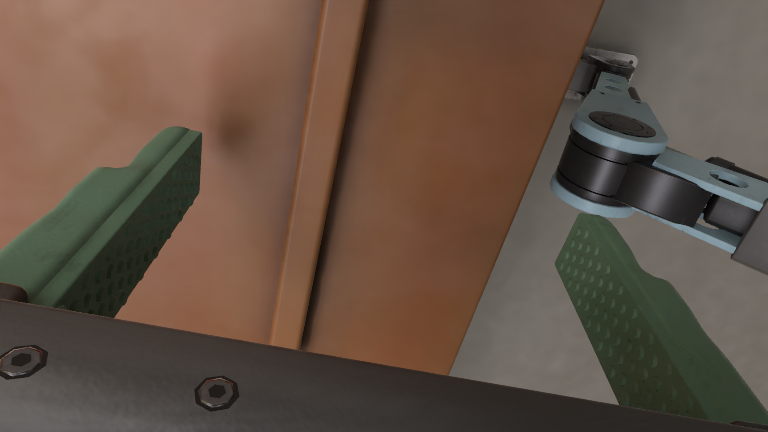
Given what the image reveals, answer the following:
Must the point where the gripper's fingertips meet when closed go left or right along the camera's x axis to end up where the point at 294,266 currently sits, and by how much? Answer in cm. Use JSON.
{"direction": "left", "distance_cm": 3.3}

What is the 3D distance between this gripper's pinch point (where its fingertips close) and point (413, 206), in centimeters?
2.7

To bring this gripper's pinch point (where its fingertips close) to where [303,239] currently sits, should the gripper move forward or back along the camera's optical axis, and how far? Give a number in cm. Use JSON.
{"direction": "forward", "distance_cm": 2.0}

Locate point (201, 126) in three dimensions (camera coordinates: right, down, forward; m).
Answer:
(-0.057, -0.028, 0.161)

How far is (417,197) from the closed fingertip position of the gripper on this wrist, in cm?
2.6

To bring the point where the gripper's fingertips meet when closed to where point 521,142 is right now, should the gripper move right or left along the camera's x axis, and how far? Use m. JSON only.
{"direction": "right", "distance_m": 0.043}

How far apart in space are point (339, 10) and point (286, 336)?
119mm

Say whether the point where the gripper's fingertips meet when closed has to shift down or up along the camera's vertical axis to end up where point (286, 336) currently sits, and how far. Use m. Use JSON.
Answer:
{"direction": "down", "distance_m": 0.050}

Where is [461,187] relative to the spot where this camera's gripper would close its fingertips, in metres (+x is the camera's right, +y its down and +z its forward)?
(0.024, -0.006, 0.023)

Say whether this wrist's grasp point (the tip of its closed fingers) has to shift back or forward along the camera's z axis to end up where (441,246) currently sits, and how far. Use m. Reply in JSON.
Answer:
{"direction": "forward", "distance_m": 0.035}

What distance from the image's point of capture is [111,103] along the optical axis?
0.157m

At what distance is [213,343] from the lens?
0.063 metres

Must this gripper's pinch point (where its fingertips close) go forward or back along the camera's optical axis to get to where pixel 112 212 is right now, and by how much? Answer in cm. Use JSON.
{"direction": "back", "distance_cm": 5.1}

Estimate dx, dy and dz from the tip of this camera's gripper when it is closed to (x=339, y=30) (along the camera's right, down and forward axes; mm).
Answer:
(-14, -46, -15)

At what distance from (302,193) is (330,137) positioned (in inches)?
0.84

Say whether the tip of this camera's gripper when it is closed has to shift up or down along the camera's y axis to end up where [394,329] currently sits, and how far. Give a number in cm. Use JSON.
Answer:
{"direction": "down", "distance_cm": 5.0}

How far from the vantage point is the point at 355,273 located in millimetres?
193

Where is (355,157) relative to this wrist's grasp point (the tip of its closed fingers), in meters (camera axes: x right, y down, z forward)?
(-0.011, -0.015, 0.016)

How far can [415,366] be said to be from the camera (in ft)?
0.720
